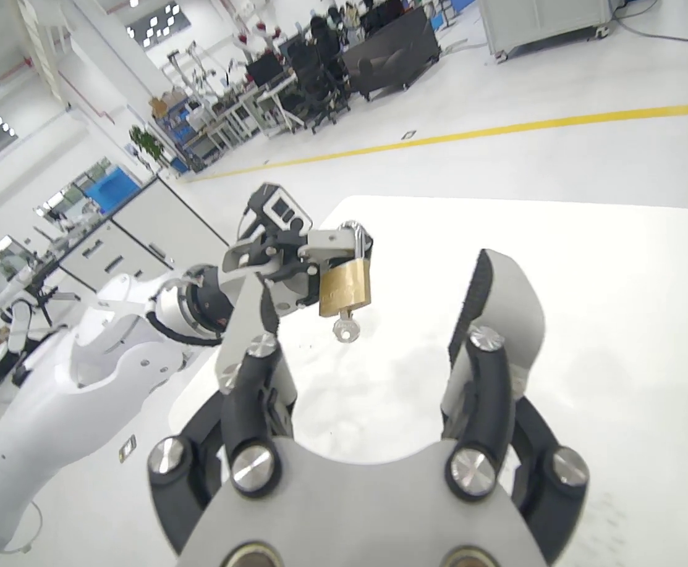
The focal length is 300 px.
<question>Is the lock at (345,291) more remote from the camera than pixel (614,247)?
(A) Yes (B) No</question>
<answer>(B) No</answer>
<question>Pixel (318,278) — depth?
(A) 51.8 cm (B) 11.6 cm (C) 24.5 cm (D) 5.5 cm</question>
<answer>(C) 24.5 cm</answer>
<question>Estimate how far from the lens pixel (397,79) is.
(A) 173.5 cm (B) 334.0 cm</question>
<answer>(B) 334.0 cm</answer>
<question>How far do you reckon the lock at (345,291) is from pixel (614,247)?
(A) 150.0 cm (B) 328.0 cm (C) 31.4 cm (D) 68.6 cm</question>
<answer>(C) 31.4 cm</answer>
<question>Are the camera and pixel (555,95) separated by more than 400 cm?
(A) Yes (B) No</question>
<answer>(B) No</answer>
